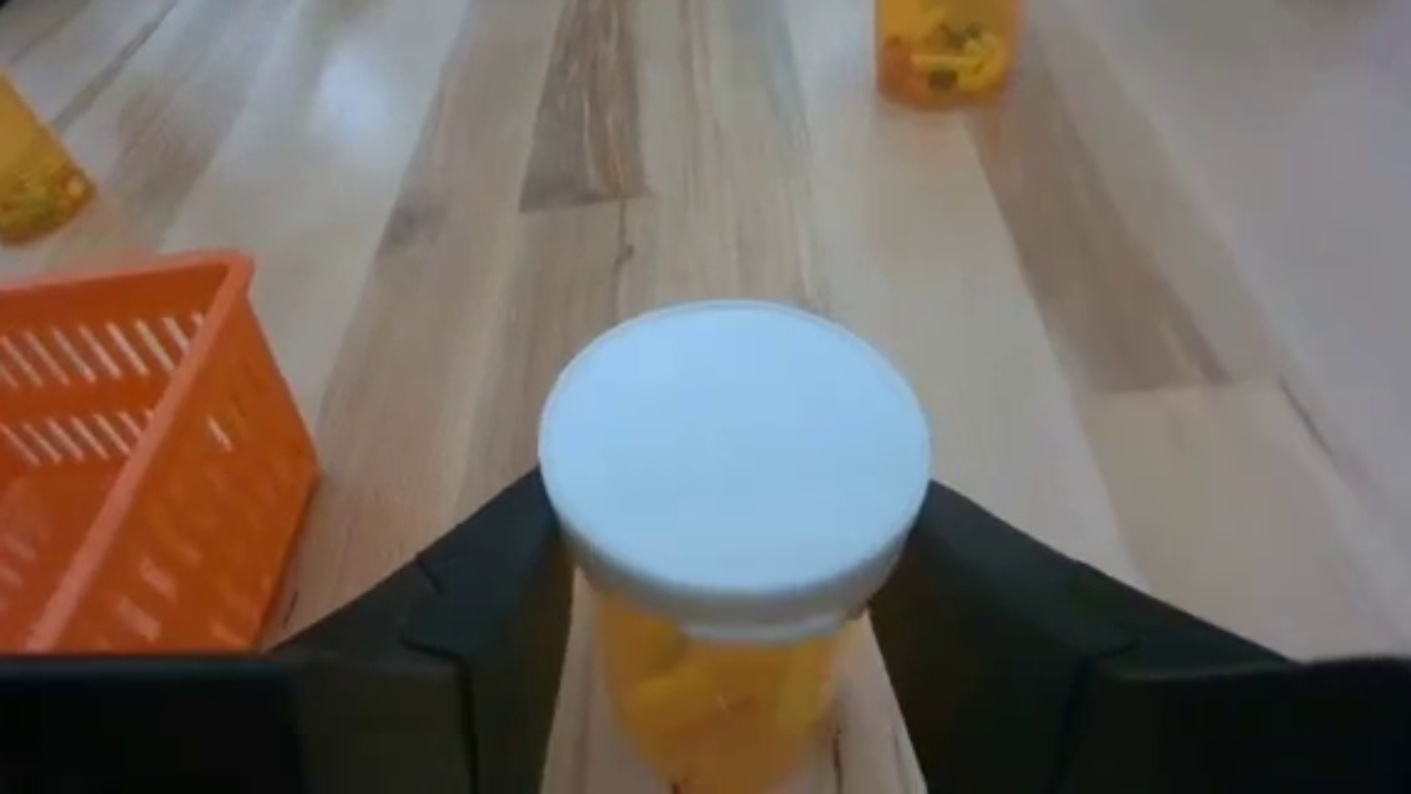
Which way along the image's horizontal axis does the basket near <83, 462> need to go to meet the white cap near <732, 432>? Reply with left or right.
Right

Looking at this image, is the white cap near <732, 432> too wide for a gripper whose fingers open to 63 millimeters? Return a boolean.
False

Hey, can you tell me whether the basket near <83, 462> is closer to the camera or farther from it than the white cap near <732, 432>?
Farther

